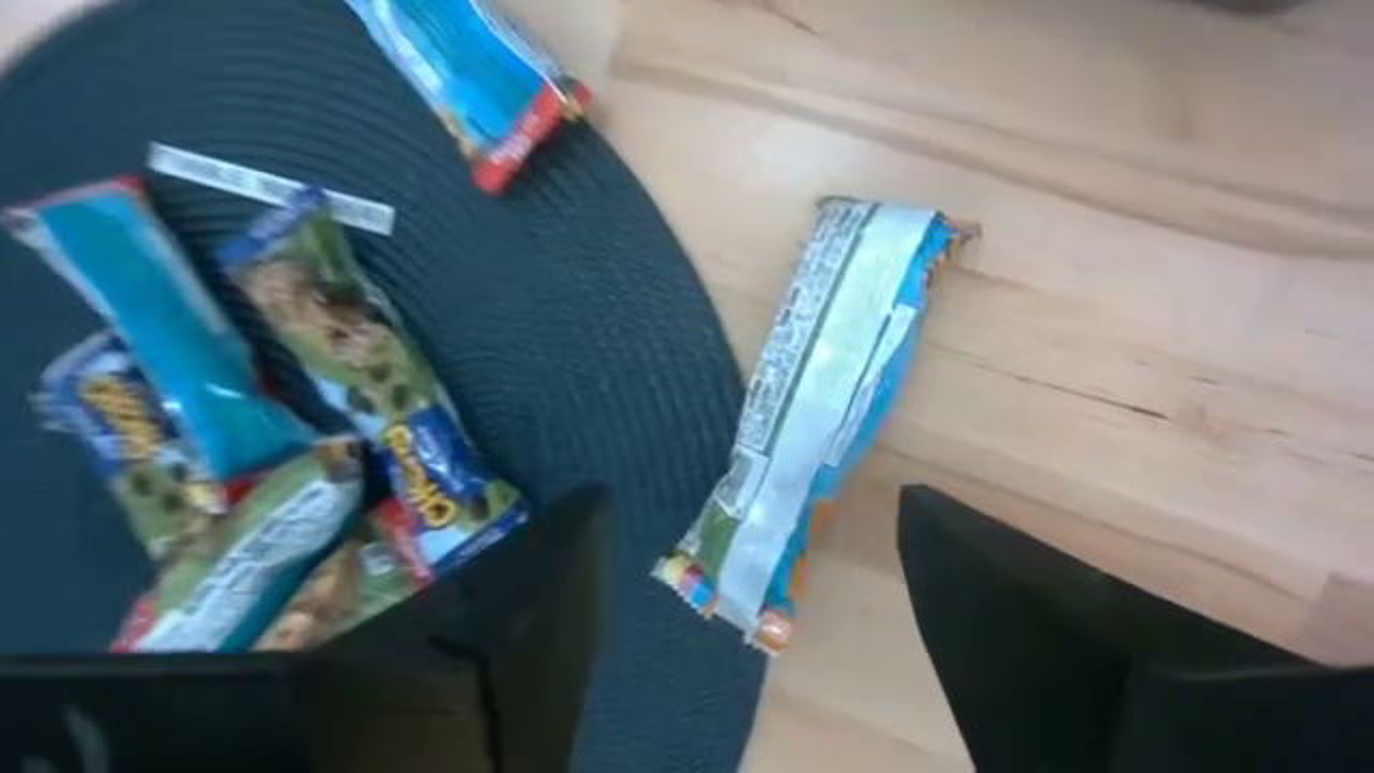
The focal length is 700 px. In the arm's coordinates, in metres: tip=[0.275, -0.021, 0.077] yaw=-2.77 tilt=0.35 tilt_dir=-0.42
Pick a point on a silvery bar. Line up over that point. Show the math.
Silvery bar: at (827, 409)
Where the gripper would land: (797, 440)
Gap right in the picture ≈ 0.007 m
Gap up in the picture ≈ 0.008 m
Picture right, in the arm's axes = (cos(yaw), sin(yaw)) = (cos(-2.77), sin(-2.77)) = (-0.932, -0.363)
Picture up, in the arm's axes = (-sin(yaw), cos(yaw)) = (0.363, -0.932)
Move = gap right · picture right + gap up · picture up = 0.007 · (-0.932, -0.363) + 0.008 · (0.363, -0.932) = (-0.004, -0.010) m
Target = tip + move = (0.275, -0.021) + (-0.004, -0.010) = (0.271, -0.031) m
Length of the move = √((-0.004)² + (-0.010)²) = 0.011 m
Lined up before the move (within 0.02 m)? 0.011 < 0.02, so yes
